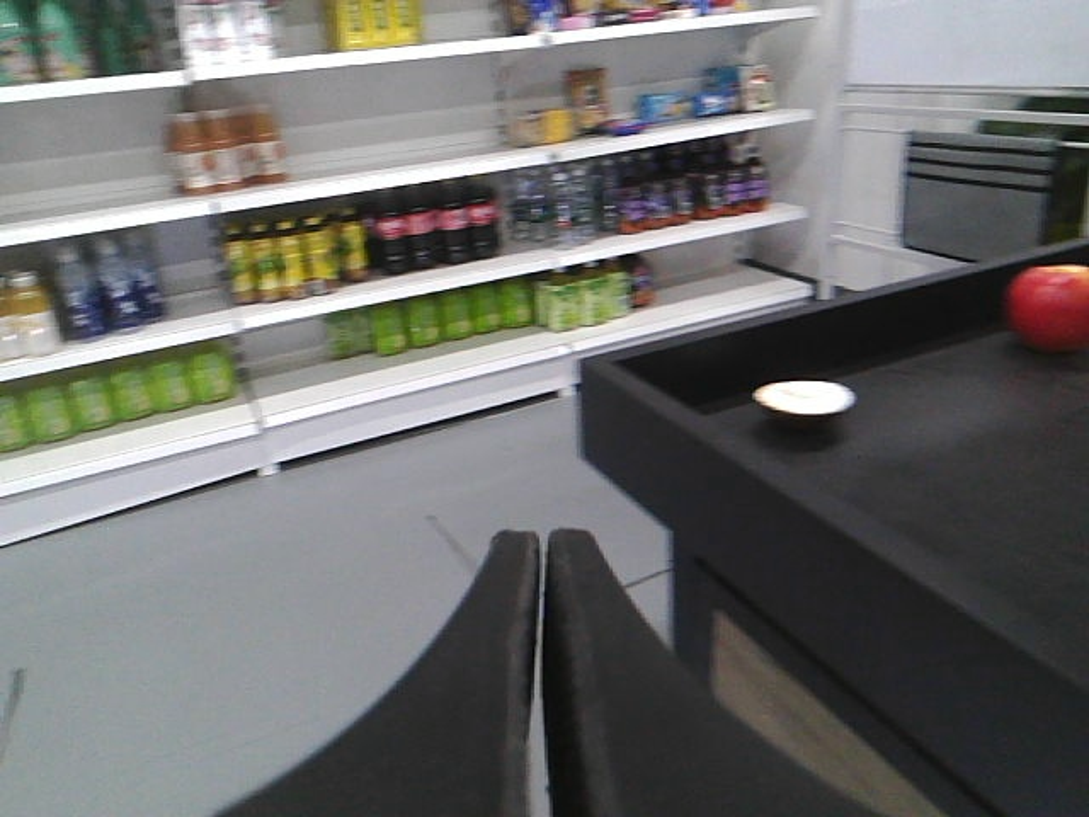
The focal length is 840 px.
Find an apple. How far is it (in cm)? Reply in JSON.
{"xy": [1049, 307], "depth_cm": 83.2}
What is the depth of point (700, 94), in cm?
288.1
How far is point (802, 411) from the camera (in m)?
0.715
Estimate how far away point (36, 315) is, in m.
2.029
